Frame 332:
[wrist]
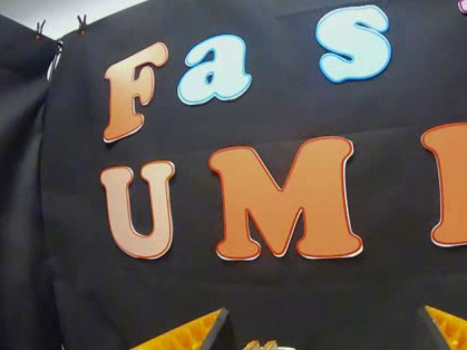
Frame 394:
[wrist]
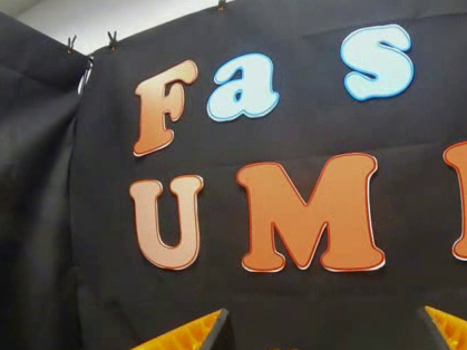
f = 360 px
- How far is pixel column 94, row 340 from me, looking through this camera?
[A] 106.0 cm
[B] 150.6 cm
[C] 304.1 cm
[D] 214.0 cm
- [A] 106.0 cm
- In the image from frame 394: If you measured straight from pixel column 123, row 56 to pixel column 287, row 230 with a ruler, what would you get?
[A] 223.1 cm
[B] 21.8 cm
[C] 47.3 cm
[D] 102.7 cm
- [D] 102.7 cm
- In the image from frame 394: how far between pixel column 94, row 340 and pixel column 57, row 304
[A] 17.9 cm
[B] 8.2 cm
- [A] 17.9 cm
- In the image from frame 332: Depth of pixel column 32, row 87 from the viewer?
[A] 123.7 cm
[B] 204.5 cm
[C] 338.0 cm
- [A] 123.7 cm
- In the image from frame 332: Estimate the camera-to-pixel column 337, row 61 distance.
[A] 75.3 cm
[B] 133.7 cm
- [A] 75.3 cm
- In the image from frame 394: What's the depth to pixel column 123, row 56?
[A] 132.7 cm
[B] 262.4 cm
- [A] 132.7 cm
